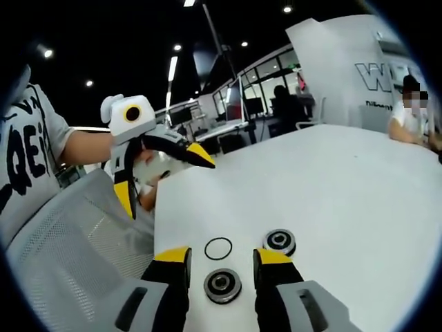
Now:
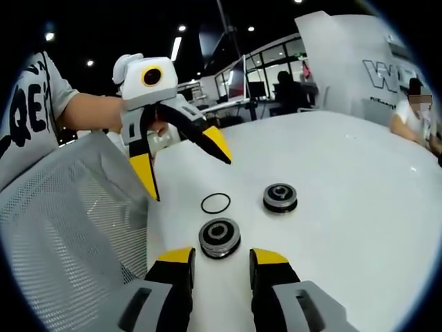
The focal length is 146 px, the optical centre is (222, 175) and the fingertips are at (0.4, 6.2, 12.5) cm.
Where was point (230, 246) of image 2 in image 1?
[233, 294]
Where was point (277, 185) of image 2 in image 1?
[277, 231]
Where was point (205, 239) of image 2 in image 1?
[209, 289]
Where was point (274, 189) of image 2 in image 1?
[274, 237]
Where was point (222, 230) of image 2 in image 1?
[225, 282]
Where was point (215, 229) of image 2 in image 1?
[218, 280]
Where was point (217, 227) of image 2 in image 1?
[220, 279]
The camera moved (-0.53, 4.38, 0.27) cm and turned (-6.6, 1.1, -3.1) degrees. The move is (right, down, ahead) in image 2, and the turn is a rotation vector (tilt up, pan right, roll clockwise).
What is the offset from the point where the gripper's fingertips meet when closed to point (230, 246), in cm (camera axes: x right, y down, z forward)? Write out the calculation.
In image 1: (233, 294)
Lens distortion: too large to triangulate
Depth by eye ≈ 12.4 cm
Right of the camera ≈ 0.7 cm
Down from the camera ≈ 6.6 cm
Offset = (right, down, depth) - fingertips = (0.7, 6.6, 12.4) - (0.4, 6.2, 12.5) = (0.3, 0.4, -0.1) cm
If I closed now, would that point be between the fingertips? yes
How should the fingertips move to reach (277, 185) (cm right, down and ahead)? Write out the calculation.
In image 1: (277, 231)
Lens distortion: too large to triangulate
Depth by eye ≈ 17.7 cm
Right of the camera ≈ 7.0 cm
Down from the camera ≈ 1.3 cm
Offset = (right, down, depth) - fingertips = (7.0, 1.3, 17.7) - (0.4, 6.2, 12.5) = (6.6, -4.9, 5.2) cm
If I closed now, would that point be between the fingertips? no
